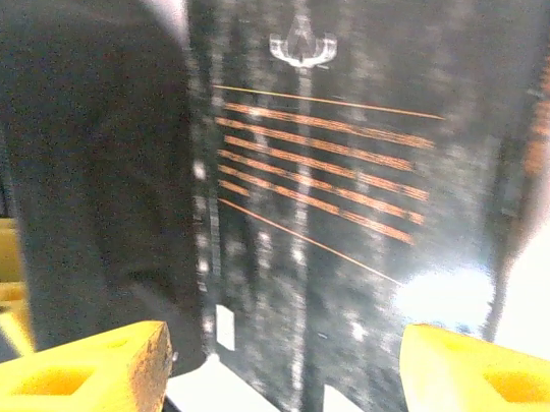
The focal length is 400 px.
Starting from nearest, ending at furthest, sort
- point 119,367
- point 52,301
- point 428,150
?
point 119,367 → point 428,150 → point 52,301

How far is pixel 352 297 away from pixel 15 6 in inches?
6.76

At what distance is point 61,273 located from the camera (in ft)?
0.575

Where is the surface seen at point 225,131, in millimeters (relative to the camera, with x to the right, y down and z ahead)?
(-22, -34, 182)

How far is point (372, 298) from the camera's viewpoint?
5.34 inches

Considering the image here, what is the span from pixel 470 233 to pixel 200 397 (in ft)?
1.053

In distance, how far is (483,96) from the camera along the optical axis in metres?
0.091

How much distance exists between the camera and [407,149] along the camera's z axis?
11.0cm

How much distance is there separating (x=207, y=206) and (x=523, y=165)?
15.1 cm

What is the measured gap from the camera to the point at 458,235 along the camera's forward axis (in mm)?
106

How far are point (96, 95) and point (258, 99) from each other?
73 mm

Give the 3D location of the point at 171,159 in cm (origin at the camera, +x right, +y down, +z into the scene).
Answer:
(-5.3, -2.4, 20.5)

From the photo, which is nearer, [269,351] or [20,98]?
[20,98]

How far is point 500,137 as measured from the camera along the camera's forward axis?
0.091m

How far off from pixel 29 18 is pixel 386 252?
162mm

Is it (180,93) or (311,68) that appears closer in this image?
(311,68)

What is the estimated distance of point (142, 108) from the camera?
18.9 cm

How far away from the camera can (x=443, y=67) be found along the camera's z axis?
0.096m

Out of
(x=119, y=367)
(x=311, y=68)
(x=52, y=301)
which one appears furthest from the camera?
(x=52, y=301)

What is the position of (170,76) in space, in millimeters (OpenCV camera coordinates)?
(-51, -64, 195)

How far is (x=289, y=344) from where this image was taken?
18.3 centimetres

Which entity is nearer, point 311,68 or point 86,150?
point 311,68
